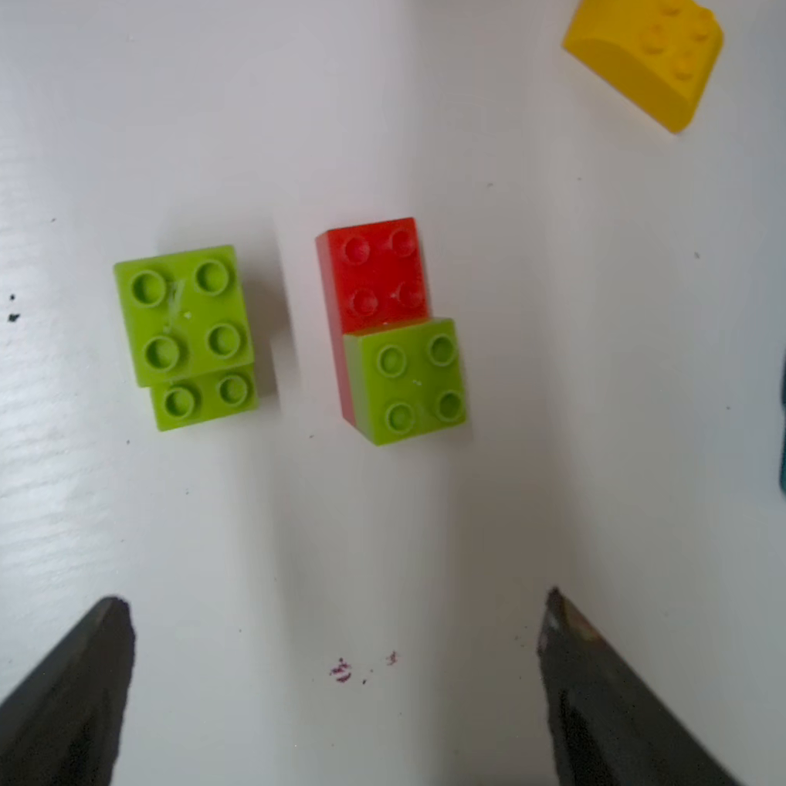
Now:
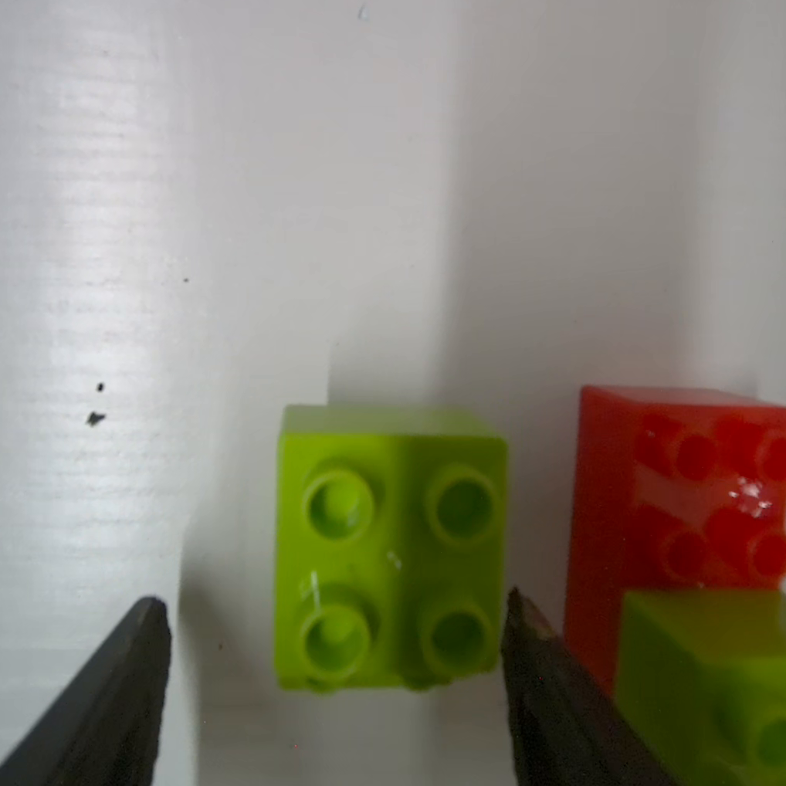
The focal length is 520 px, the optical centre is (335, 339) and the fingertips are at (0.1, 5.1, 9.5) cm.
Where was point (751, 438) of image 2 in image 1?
[385, 235]
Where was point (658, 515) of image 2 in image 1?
[348, 286]
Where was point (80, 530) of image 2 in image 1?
[20, 390]
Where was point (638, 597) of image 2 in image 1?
[350, 335]
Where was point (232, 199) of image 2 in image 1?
[71, 165]
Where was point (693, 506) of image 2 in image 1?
[363, 276]
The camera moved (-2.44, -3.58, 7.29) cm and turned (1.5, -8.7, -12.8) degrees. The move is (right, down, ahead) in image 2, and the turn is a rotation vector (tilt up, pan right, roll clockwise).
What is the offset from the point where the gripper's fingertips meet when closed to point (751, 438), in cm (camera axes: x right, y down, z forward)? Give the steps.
In image 1: (385, 235)
Lens distortion: small
With the camera's turn undone = (385, 235) rotated by (-1.5, 8.7, 12.8) degrees = (487, 269)
Disparity in x = 487 − 751 = -264 px
Pixels from centre = 487 − 335 = 152 px
Depth = (focal length × move right − pixels from centre × move ahead) / disparity = (520 × (-2.44) − 152 × 7.29) / (-264) = (-1268.8 − 1108.08) / (-264) = -2376.88 / (-264) = 9.0 cm
Right of the camera = (x − centre x) × depth / focal length = (751 − 335) × 9.0 / 520 = 7.2 cm
Down from the camera = (y − centre y) × depth / focal length = (438 − 339) × 9.0 / 520 = 1.7 cm
Offset = (right, down, depth) − fingertips = (7.2, 1.7, 9.0) − (0.1, 5.1, 9.5) = (7.1, -3.4, -0.5) cm
Would closing now pinch that exact spot? no
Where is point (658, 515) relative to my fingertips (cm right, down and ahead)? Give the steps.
In image 1: (348, 286)
Lens distortion: small
With the camera's turn undone = (348, 286) rotated by (-1.5, 8.7, 12.8) degrees = (437, 312)
Disparity in x = 437 − 658 = -221 px
Pixels from centre = 437 − 335 = 102 px
Depth = (focal length × move right − pixels from centre × move ahead) / disparity = (520 × (-2.44) − 102 × 7.29) / (-221) = (-1268.8 − 743.58) / (-221) = -2012.38 / (-221) = 9.1 cm
Right of the camera ≈ 5.7 cm
Down from the camera ≈ 2.9 cm
Offset = (right, down, depth) − fingertips = (5.7, 2.9, 9.1) − (0.1, 5.1, 9.5) = (5.6, -2.2, -0.4) cm
Would closing now pinch that exact spot? no
